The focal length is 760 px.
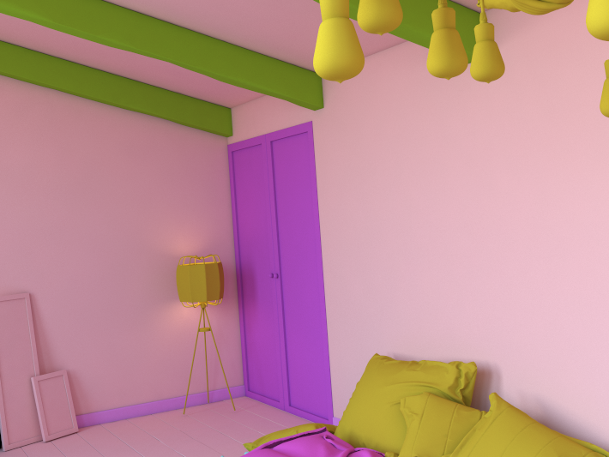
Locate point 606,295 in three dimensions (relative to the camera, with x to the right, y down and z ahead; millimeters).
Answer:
(1555, 342, 4007)

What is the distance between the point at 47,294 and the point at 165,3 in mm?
3050

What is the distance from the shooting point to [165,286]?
7.41 meters

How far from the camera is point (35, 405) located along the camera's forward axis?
6601mm

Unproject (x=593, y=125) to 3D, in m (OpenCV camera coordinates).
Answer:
(1.50, -0.53, 3.99)

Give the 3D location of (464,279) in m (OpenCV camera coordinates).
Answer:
(1.02, 0.33, 4.91)

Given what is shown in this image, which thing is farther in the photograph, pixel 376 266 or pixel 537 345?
pixel 376 266

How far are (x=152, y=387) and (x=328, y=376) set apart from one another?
192 centimetres

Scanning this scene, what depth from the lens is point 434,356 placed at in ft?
17.1

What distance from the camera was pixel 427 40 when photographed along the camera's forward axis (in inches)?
176

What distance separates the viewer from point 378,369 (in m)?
5.14

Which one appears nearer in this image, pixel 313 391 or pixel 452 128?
pixel 452 128

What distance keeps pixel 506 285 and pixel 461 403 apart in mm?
763

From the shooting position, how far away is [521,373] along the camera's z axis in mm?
4552

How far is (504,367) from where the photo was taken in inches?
184

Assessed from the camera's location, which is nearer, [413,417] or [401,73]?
[413,417]

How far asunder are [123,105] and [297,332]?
268 cm

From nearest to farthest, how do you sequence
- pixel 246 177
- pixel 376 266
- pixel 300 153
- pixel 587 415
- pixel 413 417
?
pixel 587 415 < pixel 413 417 < pixel 376 266 < pixel 300 153 < pixel 246 177

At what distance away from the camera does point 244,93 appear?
7.07 meters

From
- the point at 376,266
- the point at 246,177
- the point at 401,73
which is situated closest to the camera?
the point at 401,73

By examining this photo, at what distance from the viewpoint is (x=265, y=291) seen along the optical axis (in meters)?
7.32

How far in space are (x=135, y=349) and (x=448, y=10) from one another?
596 cm

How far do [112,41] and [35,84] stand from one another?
186 cm
